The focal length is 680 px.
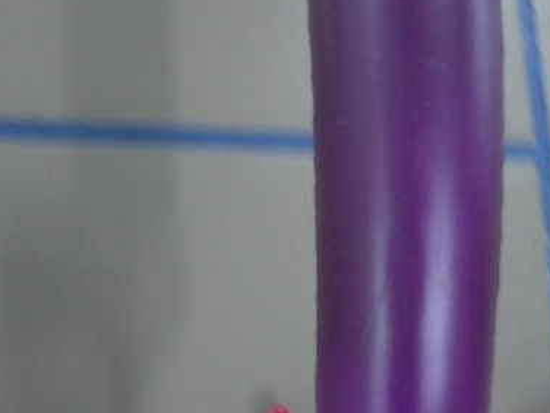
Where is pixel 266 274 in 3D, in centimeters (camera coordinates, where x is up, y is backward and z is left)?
(-3.1, -31.9, 0.3)

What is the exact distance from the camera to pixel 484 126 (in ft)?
0.332

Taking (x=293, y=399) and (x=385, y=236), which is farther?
(x=293, y=399)

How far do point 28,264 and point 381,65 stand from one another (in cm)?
25.2

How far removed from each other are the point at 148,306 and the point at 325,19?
231 mm

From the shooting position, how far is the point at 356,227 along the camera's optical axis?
105 mm

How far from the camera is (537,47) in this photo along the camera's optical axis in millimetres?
358

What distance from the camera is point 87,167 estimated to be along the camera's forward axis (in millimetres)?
325

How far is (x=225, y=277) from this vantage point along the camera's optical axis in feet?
1.041

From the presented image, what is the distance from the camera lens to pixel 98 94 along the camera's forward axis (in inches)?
13.11

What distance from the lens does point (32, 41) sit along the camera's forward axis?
33.6 cm

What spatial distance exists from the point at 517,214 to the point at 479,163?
0.251 m

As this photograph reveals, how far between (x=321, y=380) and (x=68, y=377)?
21.4cm

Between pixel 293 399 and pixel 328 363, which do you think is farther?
pixel 293 399

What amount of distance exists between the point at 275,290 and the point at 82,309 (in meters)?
0.085

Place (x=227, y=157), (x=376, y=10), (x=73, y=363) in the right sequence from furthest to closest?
(x=227, y=157)
(x=73, y=363)
(x=376, y=10)

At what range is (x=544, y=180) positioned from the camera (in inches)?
13.40

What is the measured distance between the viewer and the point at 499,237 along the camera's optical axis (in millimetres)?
108

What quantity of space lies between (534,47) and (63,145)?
0.813ft

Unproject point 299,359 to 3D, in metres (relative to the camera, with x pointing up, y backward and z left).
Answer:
(-0.069, -0.311, -0.011)

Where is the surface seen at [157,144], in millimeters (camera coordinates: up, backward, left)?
(30, -330, 55)

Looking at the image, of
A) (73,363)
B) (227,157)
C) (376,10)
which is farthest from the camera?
(227,157)
